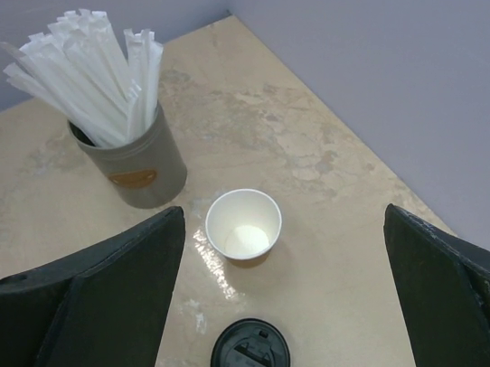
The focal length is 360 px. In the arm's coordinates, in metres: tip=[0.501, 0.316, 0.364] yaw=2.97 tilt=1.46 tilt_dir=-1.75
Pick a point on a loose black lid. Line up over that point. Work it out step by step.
Loose black lid: pixel (252, 355)
Spot straight below the gripper: (272, 338)
Error right in the image ~ -0.023 m
Error up in the image ~ -0.019 m
Image right, in the arm's axes = (cos(yaw), sin(yaw)) = (cos(2.97), sin(2.97)) = (-0.985, 0.171)
Image up, in the arm's axes = (-sin(yaw), cos(yaw)) = (-0.171, -0.985)
Move = error right * image right + error up * image up = -0.023 * (-0.985, 0.171) + (-0.019) * (-0.171, -0.985) = (0.026, 0.015) m
Goal = tip + move = (0.501, 0.316) + (0.026, 0.015) = (0.527, 0.331) m
Length of the move = sqrt(0.026**2 + 0.015**2) = 0.030 m
Already lined up (within 0.02 m)? 0.030 >= 0.02, so no
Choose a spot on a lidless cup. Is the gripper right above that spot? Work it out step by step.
Lidless cup: pixel (244, 227)
Spot straight below the gripper: (272, 338)
Error right in the image ~ -0.042 m
Error up in the image ~ 0.141 m
Image right, in the arm's axes = (cos(yaw), sin(yaw)) = (cos(2.97), sin(2.97)) = (-0.985, 0.171)
Image up, in the arm's axes = (-sin(yaw), cos(yaw)) = (-0.171, -0.985)
Move = error right * image right + error up * image up = -0.042 * (-0.985, 0.171) + 0.141 * (-0.171, -0.985) = (0.017, -0.146) m
Goal = tip + move = (0.501, 0.316) + (0.017, -0.146) = (0.518, 0.170) m
Length of the move = sqrt(0.017**2 + (-0.146)**2) = 0.147 m
Lined up (within 0.02 m)? 0.147 >= 0.02, so no
